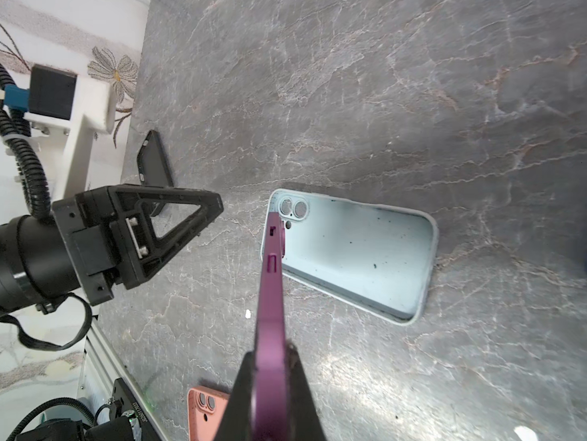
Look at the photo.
Say whether the purple phone at (271, 299) is located less than 0.04 metres from the camera that shot this.
No.

Say whether pixel (292, 335) is located less than 0.2 metres from the camera that shot this.
No.

Say whether pixel (446, 320) is located less than 0.45 metres from the camera that shot this.
Yes.

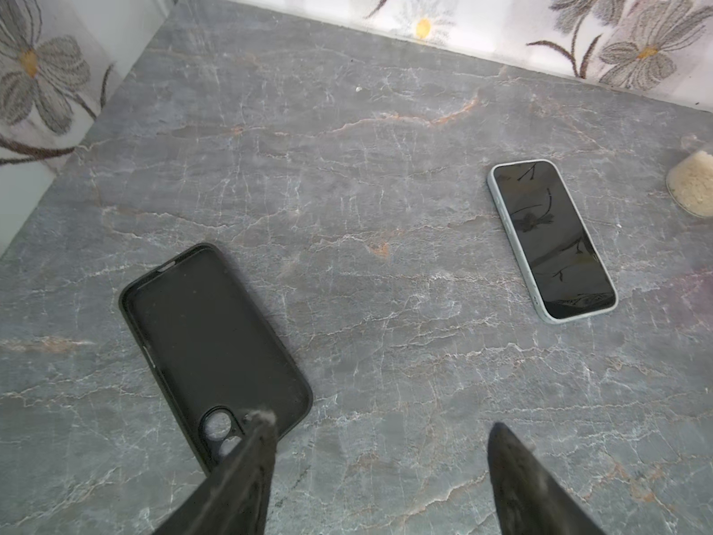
Say whether pixel (686, 82) is located less than 0.2 metres from the camera that shot this.
No.

Say whether the empty black soft phone case at (213, 352) is located less than 0.1 metres from the camera that shot this.
No.

Say whether pixel (547, 508) is located less than 0.03 metres from the camera that shot this.
No.

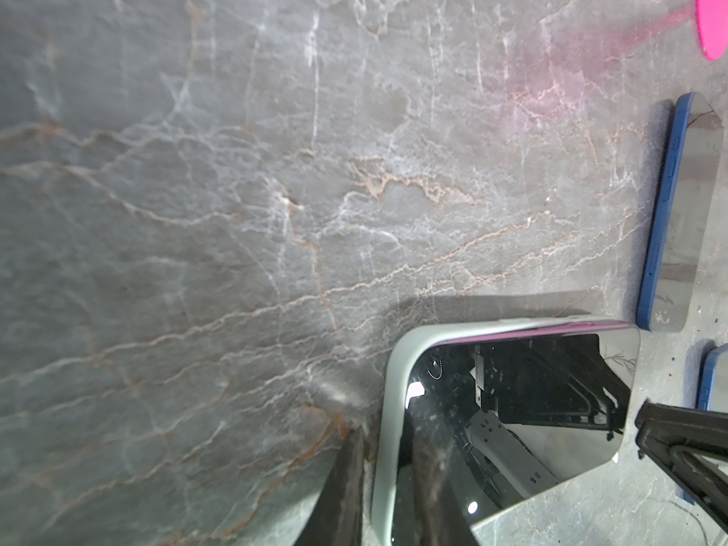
Say whether the white phone case at (398, 381) is located less than 0.04 metres from the camera that shot this.
No.

Say whether pixel (585, 212) is located less than 0.08 metres from the camera that shot this.
No.

Say whether pixel (30, 180) is located less than 0.032 metres from the camera that shot this.
No.

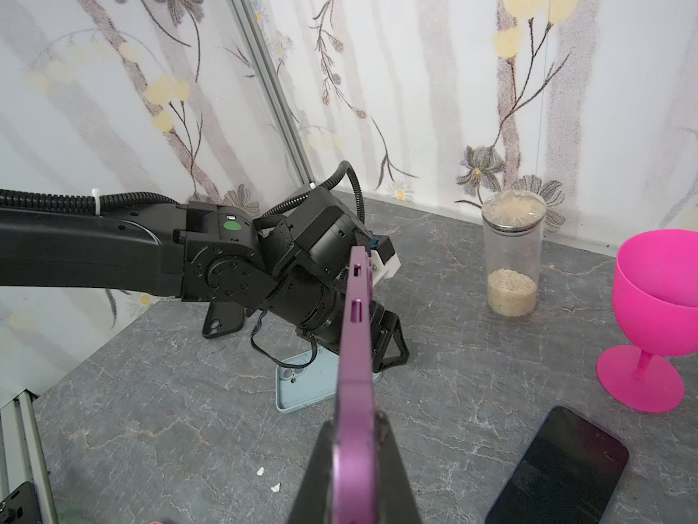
Say whether the black case at (223, 318) is located less than 1.2 metres from the camera that shot this.
Yes.

Say whether pixel (149, 506) is located less than 0.34 metres from the camera that shot this.
No.

Say whether pixel (233, 299) is located less than 0.6 metres from the camera that shot this.
Yes.

